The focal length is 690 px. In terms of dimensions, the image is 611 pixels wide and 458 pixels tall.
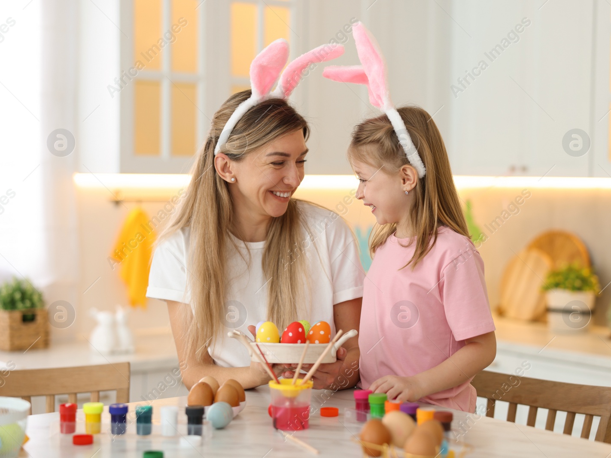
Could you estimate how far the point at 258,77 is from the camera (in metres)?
1.67

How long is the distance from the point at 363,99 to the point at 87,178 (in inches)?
48.8

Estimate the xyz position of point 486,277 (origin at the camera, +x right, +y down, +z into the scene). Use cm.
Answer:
(94, 25, 357)

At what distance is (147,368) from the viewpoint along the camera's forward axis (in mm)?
2490

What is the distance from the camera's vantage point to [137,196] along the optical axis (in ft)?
9.45

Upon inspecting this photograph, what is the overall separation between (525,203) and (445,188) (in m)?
1.86

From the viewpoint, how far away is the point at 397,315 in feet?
5.12

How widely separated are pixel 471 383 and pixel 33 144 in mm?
1884

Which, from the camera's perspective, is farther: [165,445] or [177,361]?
[177,361]

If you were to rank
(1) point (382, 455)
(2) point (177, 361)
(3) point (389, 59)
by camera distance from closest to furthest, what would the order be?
(1) point (382, 455) < (2) point (177, 361) < (3) point (389, 59)

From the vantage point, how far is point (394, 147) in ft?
5.35

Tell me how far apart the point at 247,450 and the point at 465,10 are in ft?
9.08

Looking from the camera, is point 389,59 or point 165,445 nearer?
point 165,445

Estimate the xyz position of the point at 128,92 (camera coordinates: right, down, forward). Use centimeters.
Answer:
(-66, -51, 258)

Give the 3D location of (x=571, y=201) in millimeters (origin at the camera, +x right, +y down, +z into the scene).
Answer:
(1227, -127, 3158)

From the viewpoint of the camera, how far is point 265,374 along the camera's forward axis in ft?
4.48

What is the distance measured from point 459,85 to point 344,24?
682 millimetres

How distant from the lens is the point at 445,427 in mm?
1044

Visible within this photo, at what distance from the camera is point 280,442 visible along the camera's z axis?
1108 mm

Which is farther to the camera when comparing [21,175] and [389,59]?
[389,59]

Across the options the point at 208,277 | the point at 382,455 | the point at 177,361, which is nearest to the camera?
the point at 382,455

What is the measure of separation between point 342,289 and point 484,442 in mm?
682

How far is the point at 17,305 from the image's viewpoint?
2527mm
